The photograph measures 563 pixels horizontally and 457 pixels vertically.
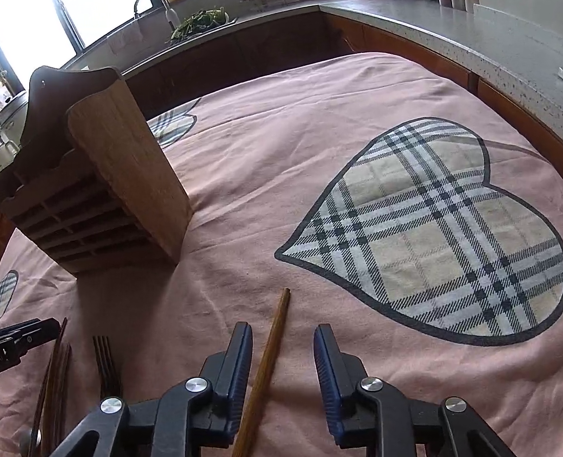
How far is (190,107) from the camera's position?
42.7 centimetres

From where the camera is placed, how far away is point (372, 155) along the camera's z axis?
0.23m

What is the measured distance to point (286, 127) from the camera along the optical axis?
0.963 feet

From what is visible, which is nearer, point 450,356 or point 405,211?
point 450,356

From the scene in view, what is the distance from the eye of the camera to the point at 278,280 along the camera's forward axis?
6.87 inches

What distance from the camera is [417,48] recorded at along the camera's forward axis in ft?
1.28

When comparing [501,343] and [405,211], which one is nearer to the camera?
[501,343]

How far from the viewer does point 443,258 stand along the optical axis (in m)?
0.15

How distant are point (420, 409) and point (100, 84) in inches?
9.81

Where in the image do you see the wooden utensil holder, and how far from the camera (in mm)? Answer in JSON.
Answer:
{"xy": [107, 189], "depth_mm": 152}

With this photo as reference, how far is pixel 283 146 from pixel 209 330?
0.599 feet

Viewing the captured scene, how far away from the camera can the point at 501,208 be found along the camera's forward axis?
0.15 m

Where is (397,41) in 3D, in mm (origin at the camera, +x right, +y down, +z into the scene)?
(230, -382, 451)

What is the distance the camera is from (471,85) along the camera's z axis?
0.966 ft

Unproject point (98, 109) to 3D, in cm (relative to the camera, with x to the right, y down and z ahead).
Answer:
(-11.0, -7.6, 13.7)

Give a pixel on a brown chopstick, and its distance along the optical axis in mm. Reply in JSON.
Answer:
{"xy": [261, 389], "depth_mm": 131}

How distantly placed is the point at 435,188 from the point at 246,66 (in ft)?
3.77

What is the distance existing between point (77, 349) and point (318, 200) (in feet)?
0.77

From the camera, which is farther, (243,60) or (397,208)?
(243,60)
